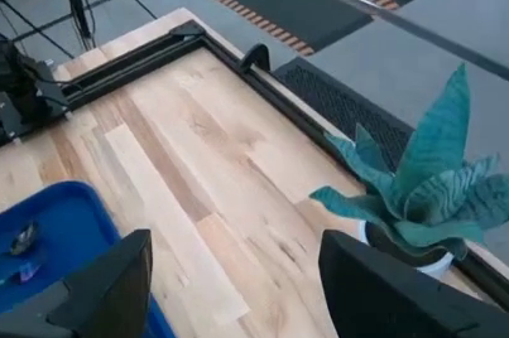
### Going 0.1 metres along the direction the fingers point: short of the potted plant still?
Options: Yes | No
Yes

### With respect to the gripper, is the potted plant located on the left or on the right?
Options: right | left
right

